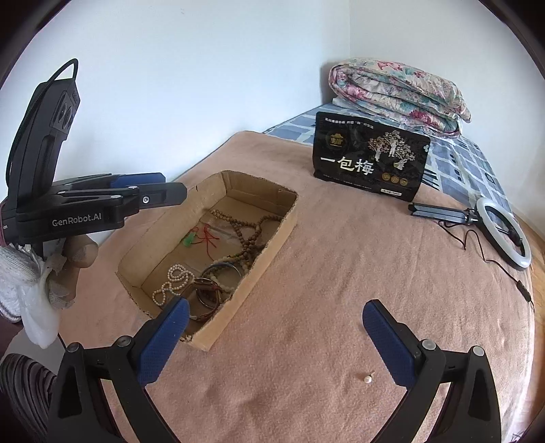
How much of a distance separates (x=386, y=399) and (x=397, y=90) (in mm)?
1127

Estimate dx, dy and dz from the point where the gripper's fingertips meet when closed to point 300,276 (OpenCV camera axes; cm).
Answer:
(3.6, 2.0, 16.3)

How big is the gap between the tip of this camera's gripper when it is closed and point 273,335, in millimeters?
139

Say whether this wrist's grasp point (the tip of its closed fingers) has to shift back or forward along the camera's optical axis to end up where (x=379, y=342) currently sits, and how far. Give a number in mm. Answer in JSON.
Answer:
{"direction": "back", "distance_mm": 46}

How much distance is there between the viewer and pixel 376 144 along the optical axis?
34.4 centimetres

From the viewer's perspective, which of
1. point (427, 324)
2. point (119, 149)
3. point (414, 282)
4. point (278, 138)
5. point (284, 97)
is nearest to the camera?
point (427, 324)

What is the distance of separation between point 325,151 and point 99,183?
1.278 feet

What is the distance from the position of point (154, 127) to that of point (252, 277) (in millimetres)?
408

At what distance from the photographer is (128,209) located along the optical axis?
112 millimetres

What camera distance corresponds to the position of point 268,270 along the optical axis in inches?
11.89

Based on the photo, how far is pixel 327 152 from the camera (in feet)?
1.295

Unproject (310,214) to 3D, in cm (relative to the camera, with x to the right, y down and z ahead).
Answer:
(6.6, -4.0, 37.3)

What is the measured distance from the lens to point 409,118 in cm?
74.9

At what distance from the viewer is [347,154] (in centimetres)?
38.1

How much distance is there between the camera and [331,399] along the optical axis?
179mm

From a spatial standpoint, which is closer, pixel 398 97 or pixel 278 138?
pixel 278 138

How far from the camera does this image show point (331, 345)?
0.734ft

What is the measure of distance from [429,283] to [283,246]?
9.80 inches

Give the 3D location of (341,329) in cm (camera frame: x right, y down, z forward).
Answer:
(8.4, 11.7, 23.5)

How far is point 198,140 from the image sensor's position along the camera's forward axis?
1.637 feet

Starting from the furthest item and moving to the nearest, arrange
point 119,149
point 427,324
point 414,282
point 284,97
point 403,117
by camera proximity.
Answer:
point 403,117, point 284,97, point 119,149, point 414,282, point 427,324

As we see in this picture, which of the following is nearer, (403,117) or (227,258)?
(227,258)

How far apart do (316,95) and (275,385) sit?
1.147 metres

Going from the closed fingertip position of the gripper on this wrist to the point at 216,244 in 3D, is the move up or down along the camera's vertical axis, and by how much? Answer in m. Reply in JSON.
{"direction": "up", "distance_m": 0.024}

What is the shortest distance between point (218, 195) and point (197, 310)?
224 millimetres

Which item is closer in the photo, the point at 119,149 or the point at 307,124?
the point at 119,149

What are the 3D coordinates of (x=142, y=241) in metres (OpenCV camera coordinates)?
(-0.200, 0.007, 0.274)
